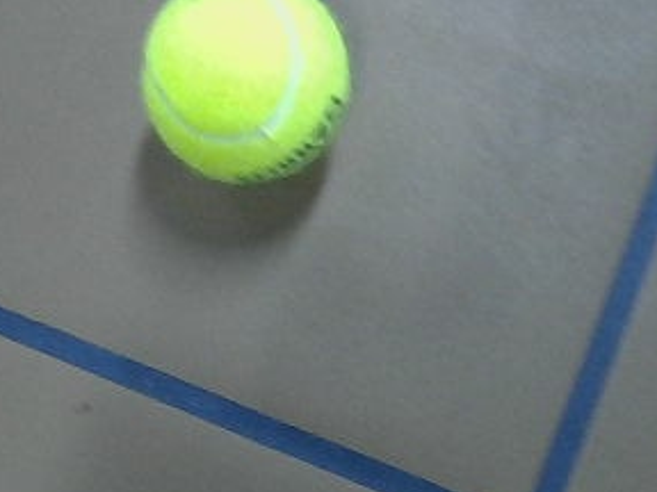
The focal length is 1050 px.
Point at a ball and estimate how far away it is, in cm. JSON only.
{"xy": [247, 78], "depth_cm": 31.6}
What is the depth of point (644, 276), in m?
0.356
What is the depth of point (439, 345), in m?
0.361
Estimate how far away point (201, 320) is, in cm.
37.1
